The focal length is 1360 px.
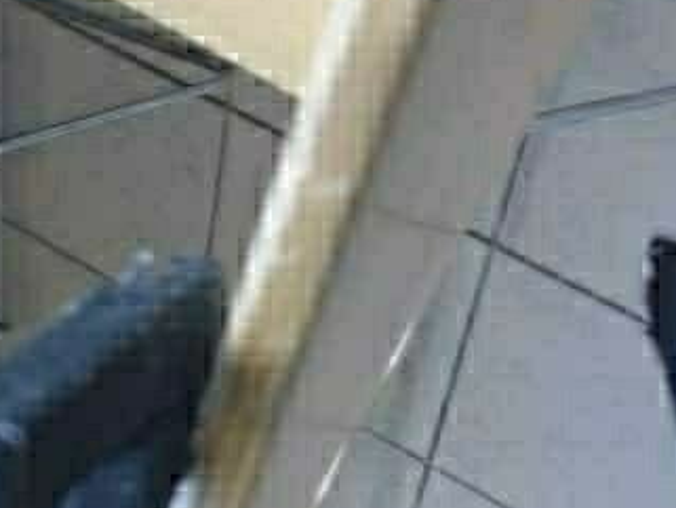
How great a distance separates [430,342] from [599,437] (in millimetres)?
166

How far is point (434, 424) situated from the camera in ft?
4.038

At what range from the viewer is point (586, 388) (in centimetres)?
113.3

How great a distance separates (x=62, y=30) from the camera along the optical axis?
1.182 m

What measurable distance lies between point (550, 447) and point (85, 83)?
1.684 feet

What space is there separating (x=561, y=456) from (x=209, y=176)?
389 millimetres

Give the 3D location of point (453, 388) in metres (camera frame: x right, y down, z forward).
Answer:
(0.102, 0.118, 1.193)

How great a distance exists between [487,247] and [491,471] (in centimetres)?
24.1

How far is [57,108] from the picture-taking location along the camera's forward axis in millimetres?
1235

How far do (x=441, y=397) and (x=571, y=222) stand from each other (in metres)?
0.244

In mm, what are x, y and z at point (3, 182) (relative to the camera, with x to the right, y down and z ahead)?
(-316, -69, 1328)

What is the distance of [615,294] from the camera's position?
105.8 centimetres

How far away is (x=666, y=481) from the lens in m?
1.141

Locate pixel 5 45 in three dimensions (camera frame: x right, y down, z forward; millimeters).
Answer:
(-293, -186, 1234)

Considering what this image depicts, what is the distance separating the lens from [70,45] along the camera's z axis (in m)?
1.186

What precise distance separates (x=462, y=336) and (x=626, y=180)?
23.4 cm

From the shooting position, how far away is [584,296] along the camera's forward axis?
3.502 ft

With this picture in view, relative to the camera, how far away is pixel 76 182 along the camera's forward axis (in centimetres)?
126.6
